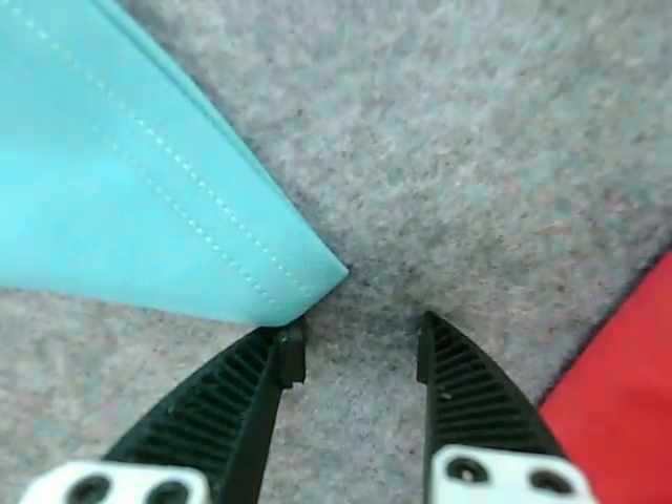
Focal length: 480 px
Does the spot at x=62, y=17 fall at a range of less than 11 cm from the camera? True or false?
true
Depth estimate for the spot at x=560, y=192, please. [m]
0.11 m
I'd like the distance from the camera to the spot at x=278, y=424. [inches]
5 in
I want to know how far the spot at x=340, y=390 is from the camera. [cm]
13 cm
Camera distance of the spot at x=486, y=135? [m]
0.10 m
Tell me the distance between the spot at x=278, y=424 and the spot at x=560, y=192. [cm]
9 cm
